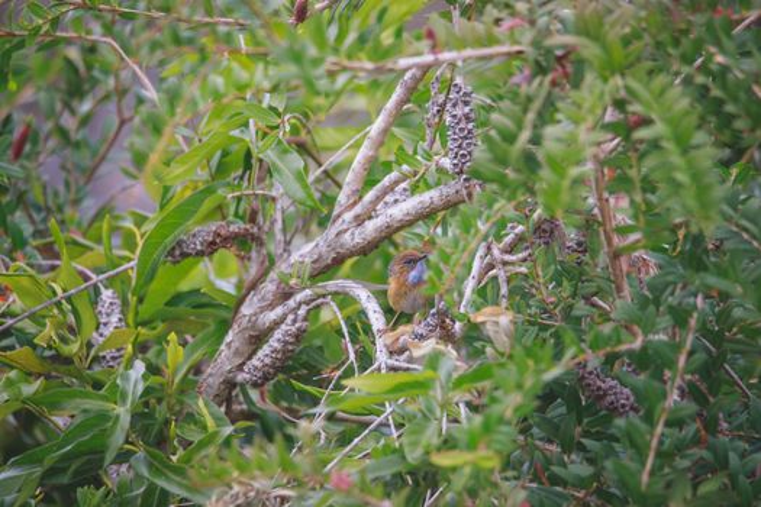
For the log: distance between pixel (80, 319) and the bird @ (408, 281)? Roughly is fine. 0.3 m.
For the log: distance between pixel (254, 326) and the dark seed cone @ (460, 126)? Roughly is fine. 0.3 m.
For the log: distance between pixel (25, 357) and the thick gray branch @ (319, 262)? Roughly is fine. 0.3 m.
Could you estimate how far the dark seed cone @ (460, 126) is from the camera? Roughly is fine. 1.2 m.
